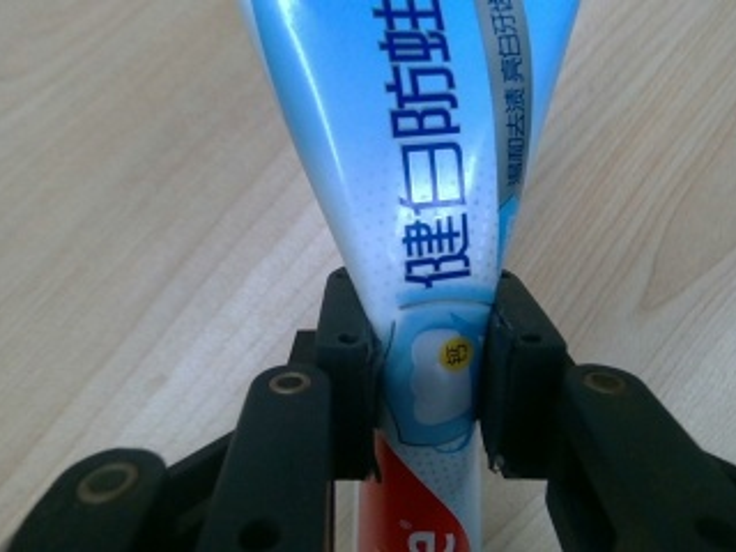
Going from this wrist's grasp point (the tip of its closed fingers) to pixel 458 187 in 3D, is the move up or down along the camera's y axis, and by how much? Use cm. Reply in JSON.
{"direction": "up", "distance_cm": 2.1}

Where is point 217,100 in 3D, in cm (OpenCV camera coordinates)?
(-5.5, -6.4, 18.2)

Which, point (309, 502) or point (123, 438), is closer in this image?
point (309, 502)

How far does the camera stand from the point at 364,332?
0.266 feet

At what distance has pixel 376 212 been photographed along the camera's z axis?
2.93 inches

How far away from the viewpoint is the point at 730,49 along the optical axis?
167mm

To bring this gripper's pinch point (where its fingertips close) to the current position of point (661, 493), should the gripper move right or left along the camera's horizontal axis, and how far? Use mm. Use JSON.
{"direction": "right", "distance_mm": 21}

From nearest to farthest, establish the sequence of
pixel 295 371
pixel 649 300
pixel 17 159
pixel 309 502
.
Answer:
pixel 309 502, pixel 295 371, pixel 649 300, pixel 17 159

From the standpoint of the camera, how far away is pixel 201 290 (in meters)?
0.179

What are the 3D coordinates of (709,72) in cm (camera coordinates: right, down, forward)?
(11.6, -6.9, 16.8)

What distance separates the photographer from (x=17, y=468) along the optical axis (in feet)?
0.597

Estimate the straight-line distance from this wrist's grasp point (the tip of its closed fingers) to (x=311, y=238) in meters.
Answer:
0.073

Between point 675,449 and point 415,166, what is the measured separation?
0.049 m

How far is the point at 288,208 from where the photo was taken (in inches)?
7.01

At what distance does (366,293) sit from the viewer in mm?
80

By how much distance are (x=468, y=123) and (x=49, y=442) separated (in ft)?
0.623

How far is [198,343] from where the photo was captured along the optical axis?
17.9 cm

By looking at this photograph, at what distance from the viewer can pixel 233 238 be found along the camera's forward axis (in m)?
0.179

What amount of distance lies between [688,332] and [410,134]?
0.467 ft

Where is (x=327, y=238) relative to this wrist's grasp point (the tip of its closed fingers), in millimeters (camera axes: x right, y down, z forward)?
(-24, -21, 63)

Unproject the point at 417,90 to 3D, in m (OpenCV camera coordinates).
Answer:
(0.007, -0.026, 0.070)

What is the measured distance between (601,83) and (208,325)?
0.161 meters

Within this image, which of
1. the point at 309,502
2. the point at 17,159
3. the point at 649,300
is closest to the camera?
the point at 309,502

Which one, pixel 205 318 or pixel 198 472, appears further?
pixel 205 318

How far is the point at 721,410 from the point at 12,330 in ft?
0.821

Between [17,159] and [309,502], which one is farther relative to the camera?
[17,159]
